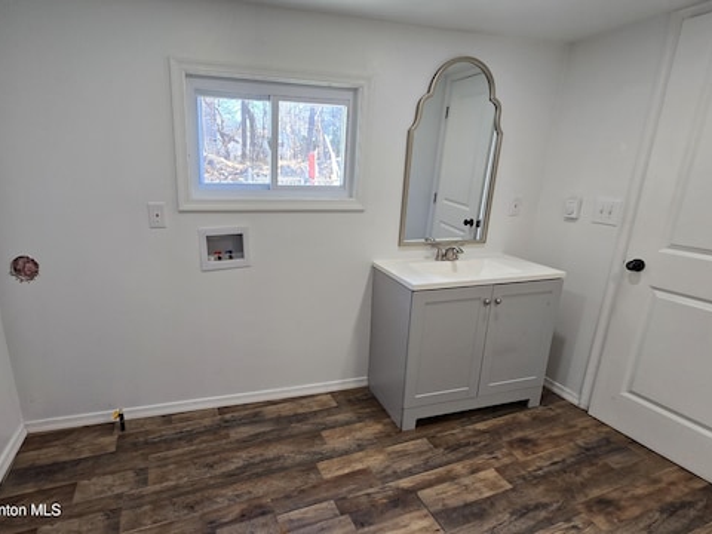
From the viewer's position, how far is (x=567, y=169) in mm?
2410

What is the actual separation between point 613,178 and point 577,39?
0.83 metres

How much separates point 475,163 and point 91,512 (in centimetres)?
256

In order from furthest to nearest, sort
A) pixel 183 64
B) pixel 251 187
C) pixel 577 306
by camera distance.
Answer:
pixel 577 306 → pixel 251 187 → pixel 183 64

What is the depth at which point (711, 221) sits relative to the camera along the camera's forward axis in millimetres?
1838

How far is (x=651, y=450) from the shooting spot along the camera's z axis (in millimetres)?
2095

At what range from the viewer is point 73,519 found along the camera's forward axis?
135 cm

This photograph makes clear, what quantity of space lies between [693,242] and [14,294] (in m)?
3.12

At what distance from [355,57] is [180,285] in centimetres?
147

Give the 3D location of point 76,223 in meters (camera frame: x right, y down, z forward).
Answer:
(-1.30, -0.20, 1.63)

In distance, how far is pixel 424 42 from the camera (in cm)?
206

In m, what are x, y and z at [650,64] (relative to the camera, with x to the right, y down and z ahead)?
(1.40, -0.98, 2.01)

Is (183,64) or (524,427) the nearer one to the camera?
(183,64)

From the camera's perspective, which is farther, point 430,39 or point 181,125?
point 430,39

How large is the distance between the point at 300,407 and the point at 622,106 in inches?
93.1

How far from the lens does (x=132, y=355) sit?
1872 mm

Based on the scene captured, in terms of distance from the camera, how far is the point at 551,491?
176 cm

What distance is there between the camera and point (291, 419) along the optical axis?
2.08 metres

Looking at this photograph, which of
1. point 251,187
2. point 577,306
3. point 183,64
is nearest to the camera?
point 183,64

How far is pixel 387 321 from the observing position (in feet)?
7.02

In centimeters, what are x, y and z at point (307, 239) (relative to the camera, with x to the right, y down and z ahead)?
(-28, -15, 208)

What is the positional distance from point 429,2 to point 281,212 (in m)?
1.18
